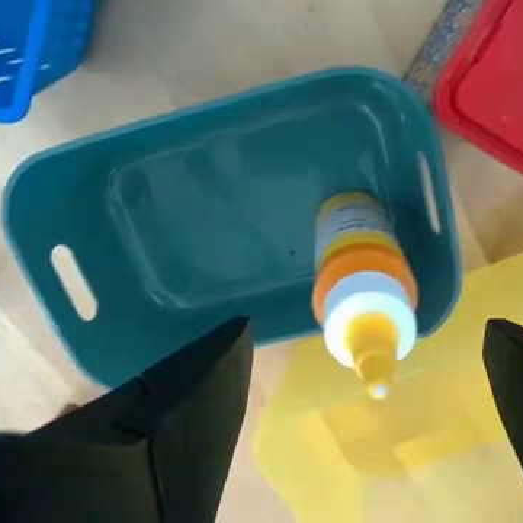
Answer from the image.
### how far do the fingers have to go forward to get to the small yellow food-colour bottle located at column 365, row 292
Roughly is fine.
3 centimeters.

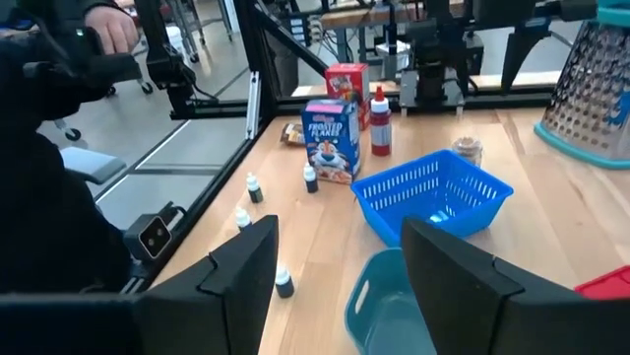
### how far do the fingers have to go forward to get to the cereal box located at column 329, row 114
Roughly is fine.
35 centimeters.

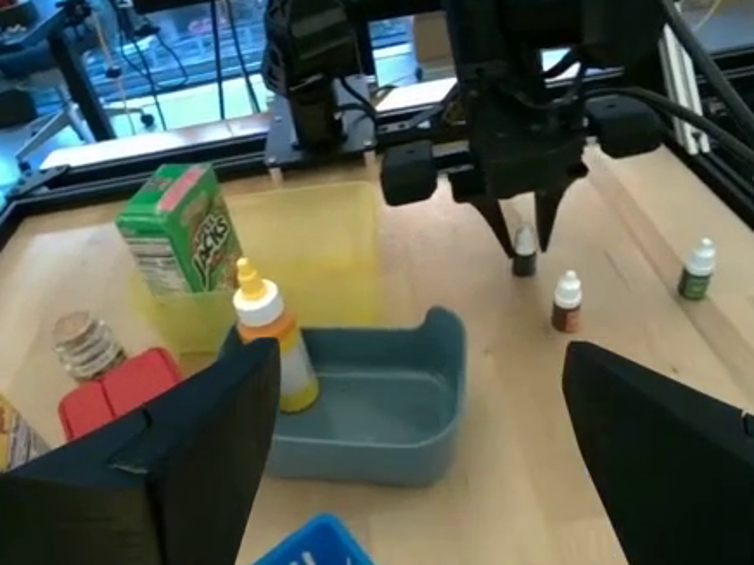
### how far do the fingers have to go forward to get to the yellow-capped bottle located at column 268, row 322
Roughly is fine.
20 centimeters.

